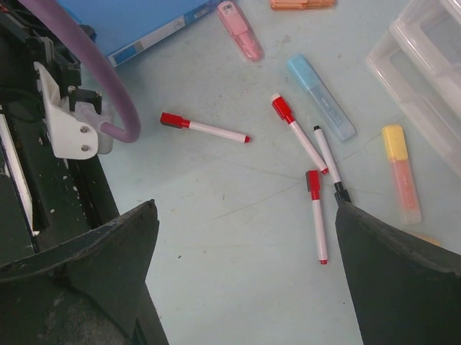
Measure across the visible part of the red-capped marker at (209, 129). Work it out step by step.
Actual span: about 10.6 cm
Edge pixels: (160, 117), (250, 140)
Span in pixels = sqrt((250 - 160)^2 + (140 - 117)^2) = 93 px
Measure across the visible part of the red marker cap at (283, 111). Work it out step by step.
Actual span: about 4.0 cm
Edge pixels: (273, 95), (291, 122)
Span in pixels = sqrt((291 - 273)^2 + (122 - 95)^2) = 32 px
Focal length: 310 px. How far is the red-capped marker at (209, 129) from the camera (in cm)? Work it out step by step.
Depth = focal length * actual span / span in pixels = 310 * 10.6 / 93 = 35.3 cm
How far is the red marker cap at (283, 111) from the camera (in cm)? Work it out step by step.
Depth = focal length * actual span / span in pixels = 310 * 4.0 / 32 = 38.8 cm
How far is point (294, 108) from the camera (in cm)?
37.9
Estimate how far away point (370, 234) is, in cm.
10.6
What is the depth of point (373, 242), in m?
0.104
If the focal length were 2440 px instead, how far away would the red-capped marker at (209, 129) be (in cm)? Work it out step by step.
Depth = focal length * actual span / span in pixels = 2440 * 10.6 / 93 = 278.1 cm
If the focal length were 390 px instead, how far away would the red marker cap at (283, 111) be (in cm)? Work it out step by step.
Depth = focal length * actual span / span in pixels = 390 * 4.0 / 32 = 48.8 cm
